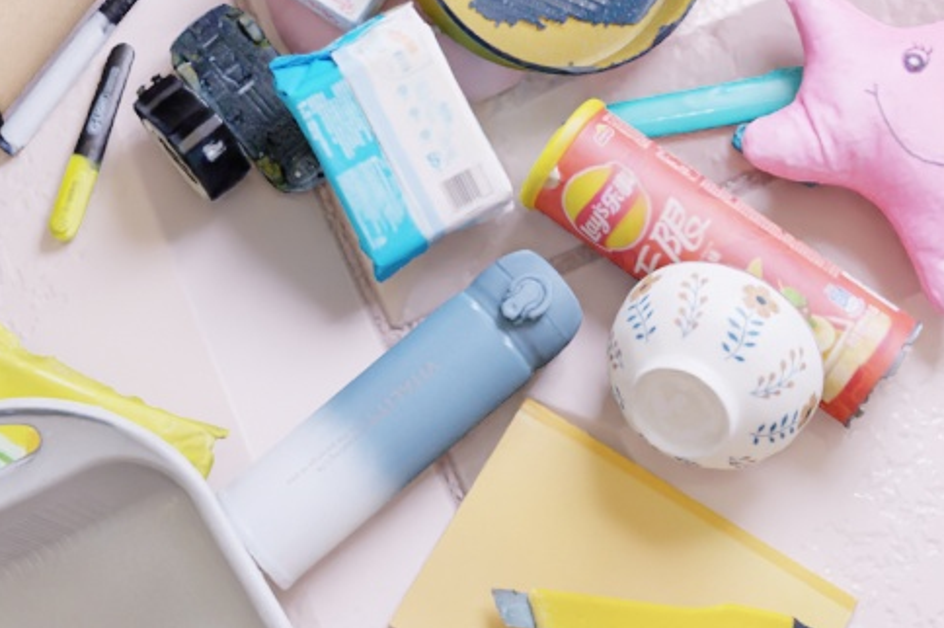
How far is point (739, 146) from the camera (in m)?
1.00
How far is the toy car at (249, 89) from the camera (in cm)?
103.4
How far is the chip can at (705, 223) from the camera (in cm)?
96.8
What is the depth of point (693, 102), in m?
1.02
